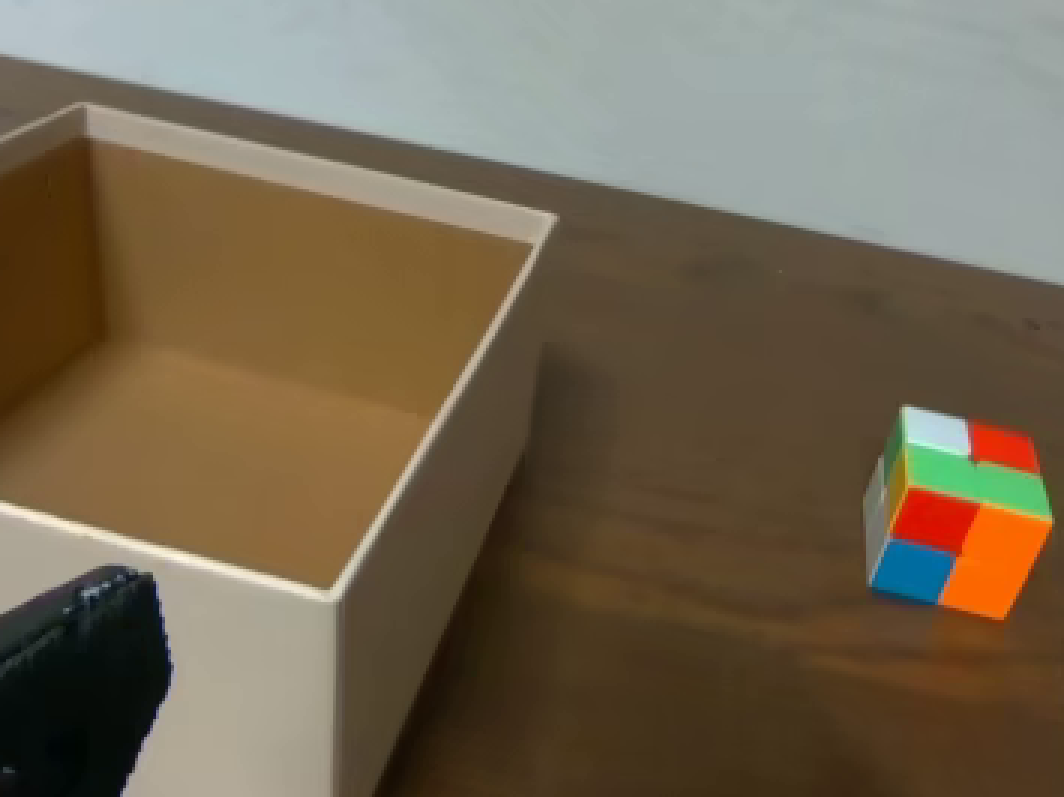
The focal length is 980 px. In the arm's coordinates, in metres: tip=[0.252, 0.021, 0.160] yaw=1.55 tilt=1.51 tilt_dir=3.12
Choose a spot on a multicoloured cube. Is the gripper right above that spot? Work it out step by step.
Multicoloured cube: pixel (957, 495)
Spot straight below the gripper: below the image
Offset right in the image ≈ 0.127 m
Offset up in the image ≈ 0.191 m
Image right, in the arm's axes = (cos(yaw), sin(yaw)) = (cos(1.55), sin(1.55)) = (0.021, 1.000)
Image up, in the arm's axes = (-sin(yaw), cos(yaw)) = (-1.000, 0.021)
Move = offset right * image right + offset up * image up = 0.127 * (0.021, 1.000) + 0.191 * (-1.000, 0.021) = (-0.188, 0.131) m
Goal = tip + move = (0.252, 0.021) + (-0.188, 0.131) = (0.064, 0.152) m
Length of the move = sqrt((-0.188)^2 + 0.131^2) = 0.229 m
Lined up (within 0.02 m)? 0.229 >= 0.02, so no
